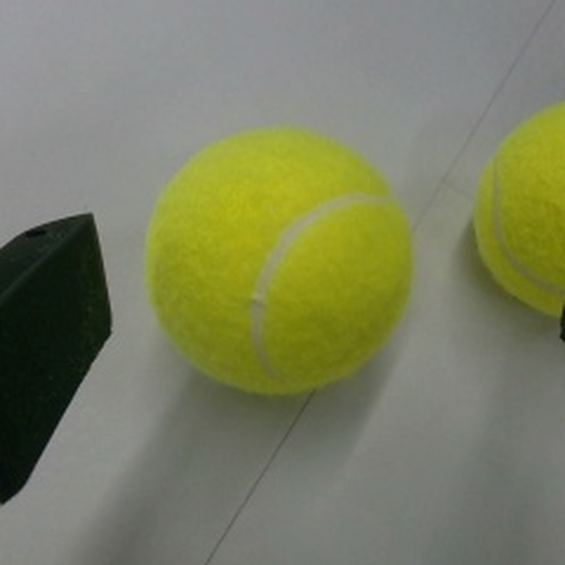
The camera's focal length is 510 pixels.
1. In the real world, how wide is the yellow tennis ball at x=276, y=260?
Roughly 2.3 inches.
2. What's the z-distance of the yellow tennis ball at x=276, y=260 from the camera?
Somewhere near 4.0 inches.
